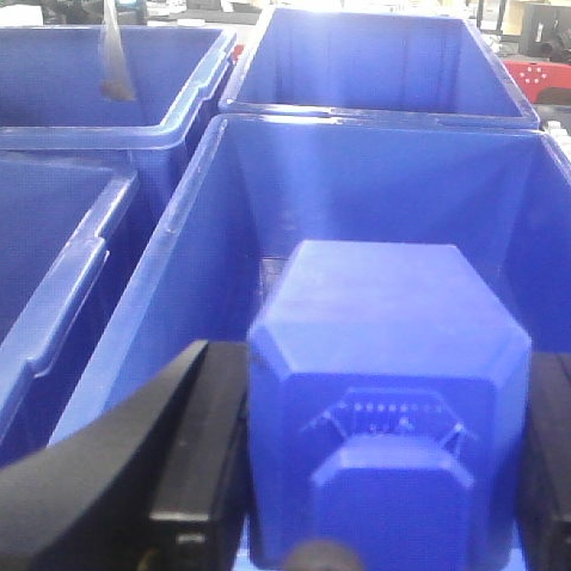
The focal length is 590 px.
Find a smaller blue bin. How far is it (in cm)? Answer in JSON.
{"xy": [344, 65], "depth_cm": 99.1}
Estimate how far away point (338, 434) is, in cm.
7.9
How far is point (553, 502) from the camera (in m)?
0.073
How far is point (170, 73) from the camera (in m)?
0.769
